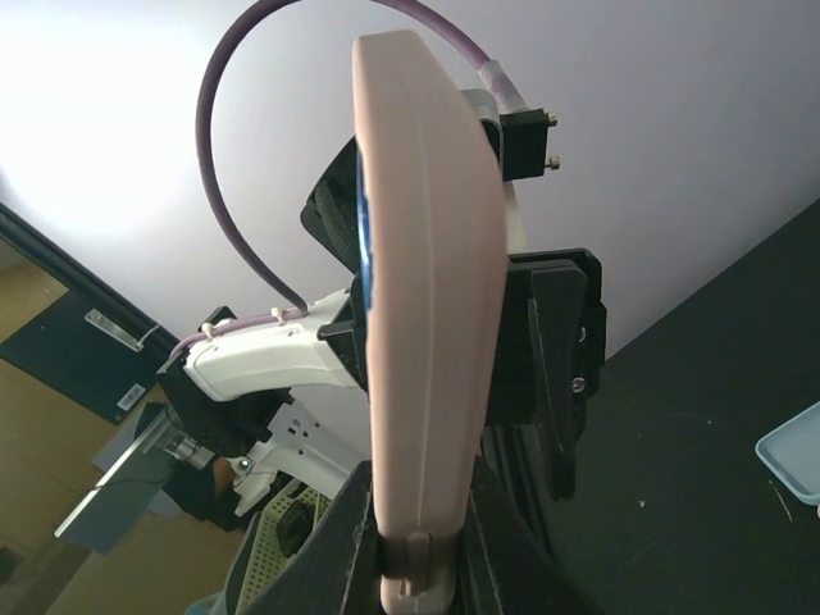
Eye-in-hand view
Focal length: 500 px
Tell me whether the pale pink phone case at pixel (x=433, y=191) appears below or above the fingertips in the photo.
above

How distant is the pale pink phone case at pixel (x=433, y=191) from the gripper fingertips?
0.066 metres

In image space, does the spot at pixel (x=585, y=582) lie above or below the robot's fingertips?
below

